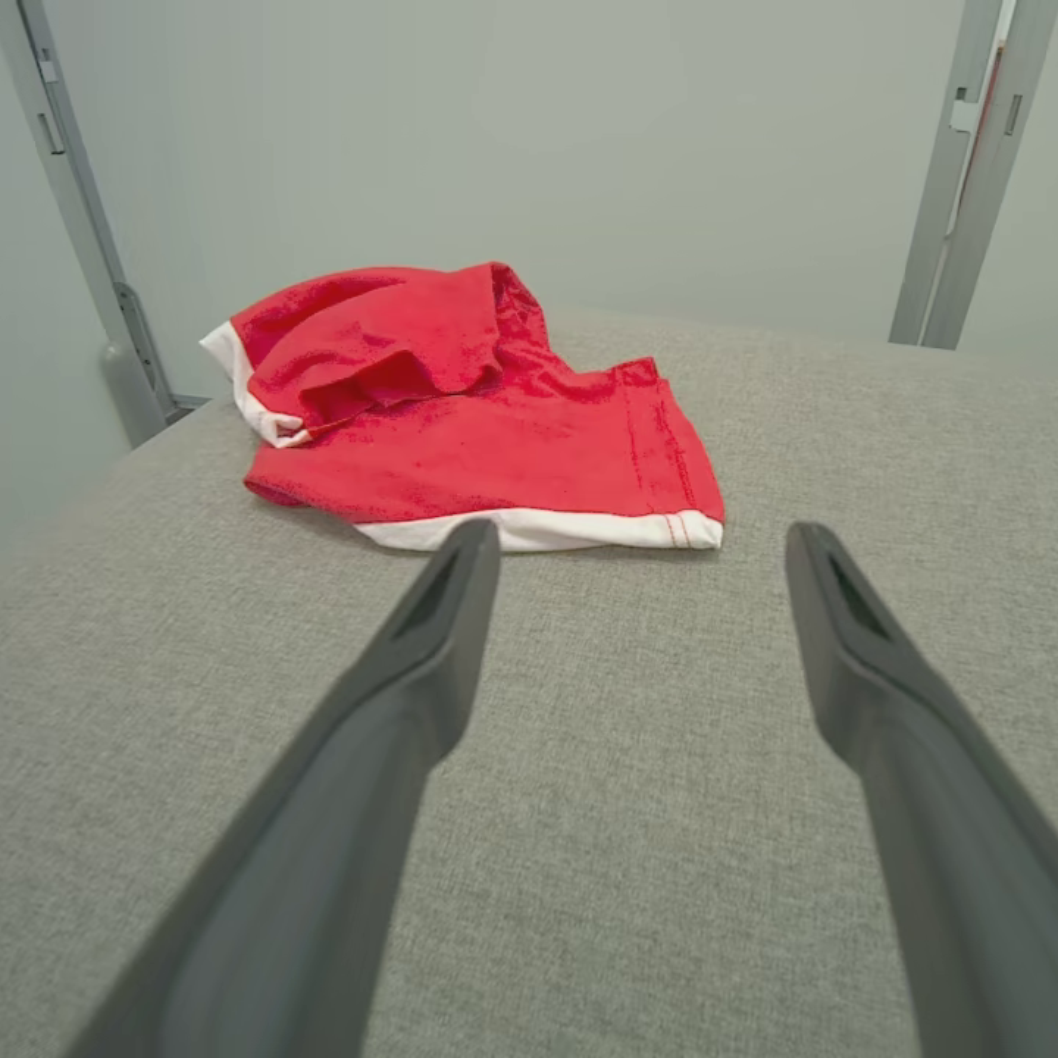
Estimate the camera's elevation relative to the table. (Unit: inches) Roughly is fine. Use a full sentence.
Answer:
The lens's height over the table is 8 in.
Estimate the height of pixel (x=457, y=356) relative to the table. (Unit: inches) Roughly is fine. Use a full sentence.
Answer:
Pixel (x=457, y=356) is 1 in above the table.
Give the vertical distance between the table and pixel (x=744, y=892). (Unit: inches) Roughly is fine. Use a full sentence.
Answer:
Measured up from the table, pixel (x=744, y=892) is at 0 in.
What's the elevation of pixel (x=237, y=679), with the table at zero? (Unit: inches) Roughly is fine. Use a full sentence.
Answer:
Relative to the table, the height of pixel (x=237, y=679) is 0 in.
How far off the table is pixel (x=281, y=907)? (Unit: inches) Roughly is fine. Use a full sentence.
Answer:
Measured up from the table, pixel (x=281, y=907) is at 5 in.
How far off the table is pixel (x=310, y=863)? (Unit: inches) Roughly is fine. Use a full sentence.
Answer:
Relative to the table, the height of pixel (x=310, y=863) is 5 in.
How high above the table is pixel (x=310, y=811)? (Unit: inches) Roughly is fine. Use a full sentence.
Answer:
Measured up from the table, pixel (x=310, y=811) is at 5 in.
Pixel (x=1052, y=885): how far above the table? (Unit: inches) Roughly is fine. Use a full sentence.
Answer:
Measured up from the table, pixel (x=1052, y=885) is at 5 in.
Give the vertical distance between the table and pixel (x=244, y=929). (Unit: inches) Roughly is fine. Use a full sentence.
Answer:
Relative to the table, the height of pixel (x=244, y=929) is 5 in.
